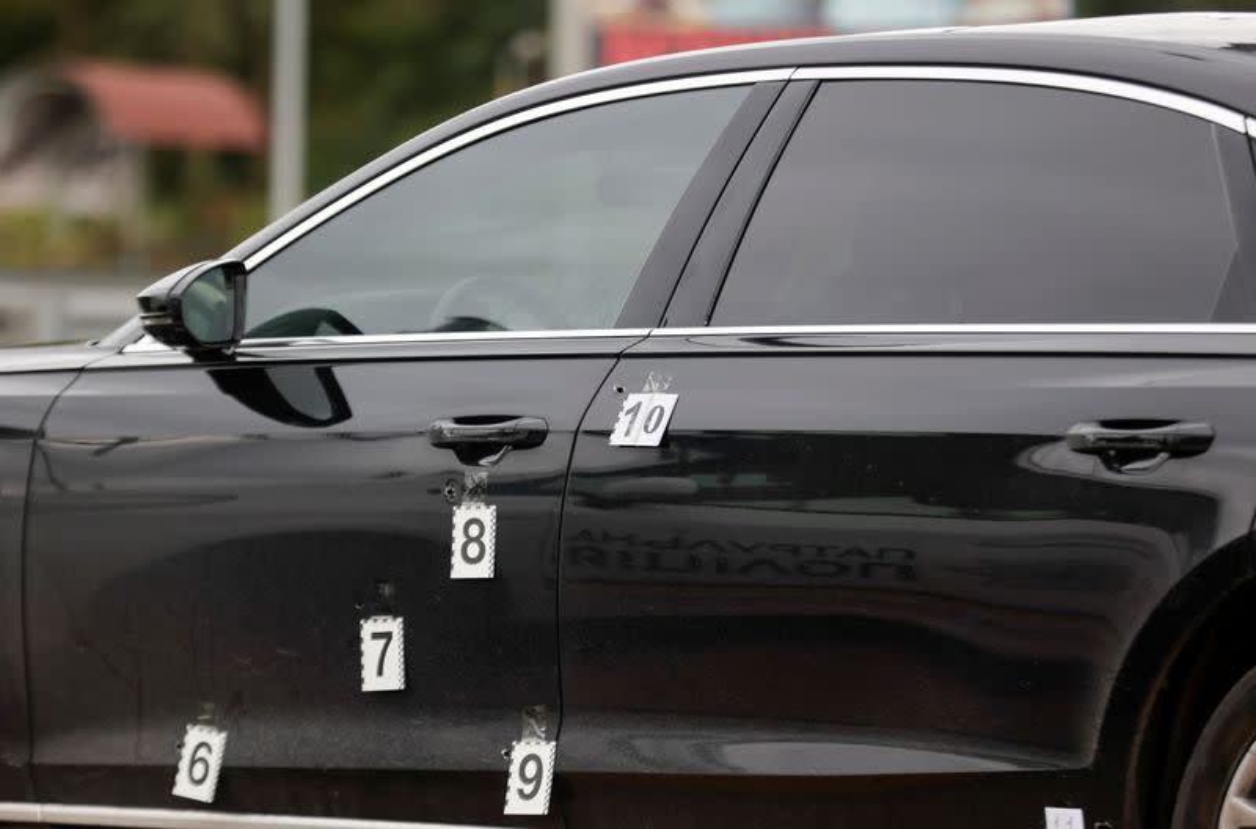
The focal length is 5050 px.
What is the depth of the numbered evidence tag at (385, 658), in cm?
836.7
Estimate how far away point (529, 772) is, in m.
8.055
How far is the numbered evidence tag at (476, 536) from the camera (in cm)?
811.7
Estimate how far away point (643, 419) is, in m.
7.859
